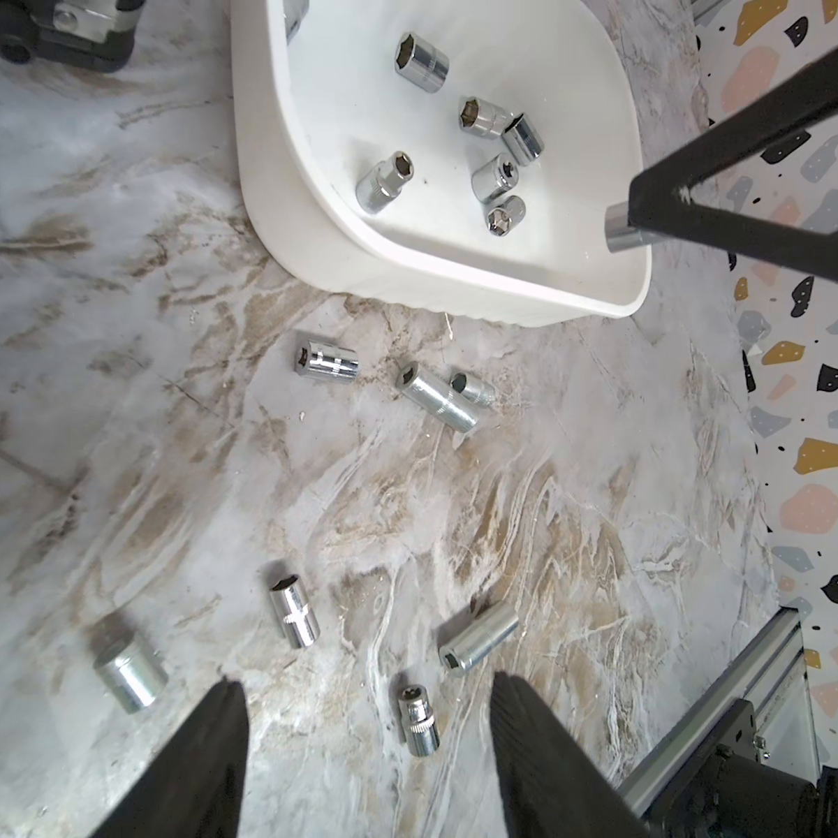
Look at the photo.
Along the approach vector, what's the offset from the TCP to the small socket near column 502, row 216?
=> About 25.1 cm.
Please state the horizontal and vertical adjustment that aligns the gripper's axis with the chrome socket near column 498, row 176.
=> 7.4 cm to the right, then 9.0 cm up.
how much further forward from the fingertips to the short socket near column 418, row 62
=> About 24.4 cm.
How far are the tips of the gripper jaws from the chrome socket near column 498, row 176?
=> About 27.2 cm.
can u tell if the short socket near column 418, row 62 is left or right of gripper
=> Right.
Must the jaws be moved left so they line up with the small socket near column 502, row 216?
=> No.
